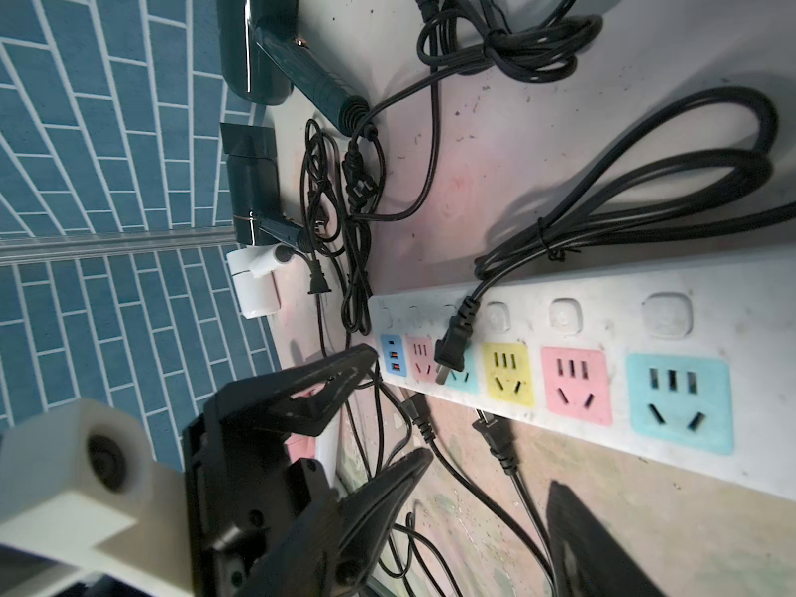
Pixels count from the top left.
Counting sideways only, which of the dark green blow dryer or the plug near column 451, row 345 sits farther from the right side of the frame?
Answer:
The dark green blow dryer
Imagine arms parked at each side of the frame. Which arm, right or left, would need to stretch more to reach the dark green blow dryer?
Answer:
Right
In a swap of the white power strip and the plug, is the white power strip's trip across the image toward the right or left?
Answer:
Left
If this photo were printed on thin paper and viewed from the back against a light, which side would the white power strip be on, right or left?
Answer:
Left
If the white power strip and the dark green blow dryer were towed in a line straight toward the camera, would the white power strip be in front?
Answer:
Yes
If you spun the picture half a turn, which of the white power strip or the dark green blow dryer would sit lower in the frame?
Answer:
The dark green blow dryer
